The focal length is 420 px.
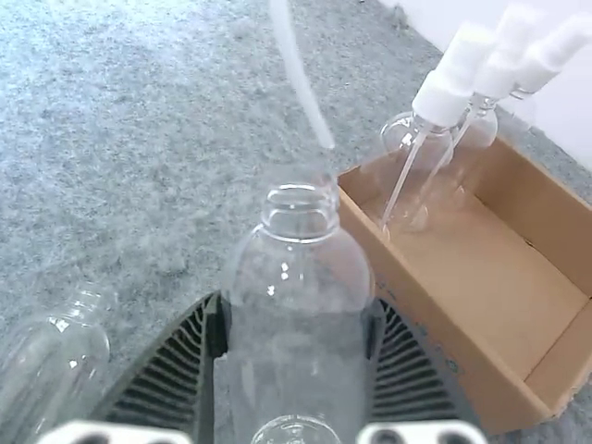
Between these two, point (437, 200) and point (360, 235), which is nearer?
point (360, 235)

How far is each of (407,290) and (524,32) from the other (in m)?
0.140

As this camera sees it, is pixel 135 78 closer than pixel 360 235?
No

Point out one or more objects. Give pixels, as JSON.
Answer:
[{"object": "clear bottle", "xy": [296, 306]}]

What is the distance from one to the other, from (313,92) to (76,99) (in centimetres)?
19.7

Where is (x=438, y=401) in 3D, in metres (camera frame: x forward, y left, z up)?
(0.083, -0.027, -0.036)

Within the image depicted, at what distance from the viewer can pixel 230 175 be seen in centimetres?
30.3

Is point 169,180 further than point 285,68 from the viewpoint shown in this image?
No

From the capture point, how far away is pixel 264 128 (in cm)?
34.3

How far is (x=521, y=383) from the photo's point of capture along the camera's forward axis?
0.656 feet

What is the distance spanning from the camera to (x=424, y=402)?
8.4cm

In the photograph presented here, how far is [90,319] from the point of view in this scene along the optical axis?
22.1 centimetres

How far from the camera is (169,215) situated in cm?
27.1

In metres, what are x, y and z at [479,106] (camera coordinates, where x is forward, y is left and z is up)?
(0.236, -0.099, 0.065)

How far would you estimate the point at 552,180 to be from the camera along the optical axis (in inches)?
11.46

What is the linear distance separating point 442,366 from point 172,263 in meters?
0.191

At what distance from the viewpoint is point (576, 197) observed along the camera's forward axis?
285mm

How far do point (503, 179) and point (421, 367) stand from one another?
26.6 centimetres
